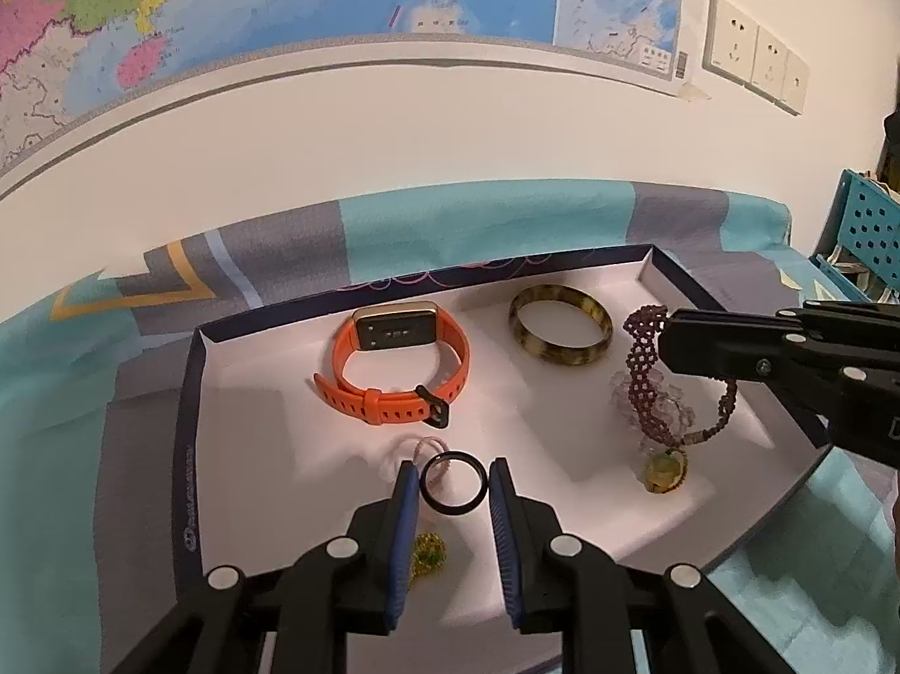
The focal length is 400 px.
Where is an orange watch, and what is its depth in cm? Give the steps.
Position in the image: (417, 323)
Edge pixels: (336, 335), (462, 389)
Apparent size = √((462 − 336)² + (389 − 335)²) = 137 px
Physical size ≈ 6.7 cm
Depth = focal length × physical size / apparent size = 400 × 6.7 / 137 = 19.6 cm
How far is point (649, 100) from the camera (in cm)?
26.2
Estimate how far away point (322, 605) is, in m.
0.06
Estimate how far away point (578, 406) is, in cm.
19.0
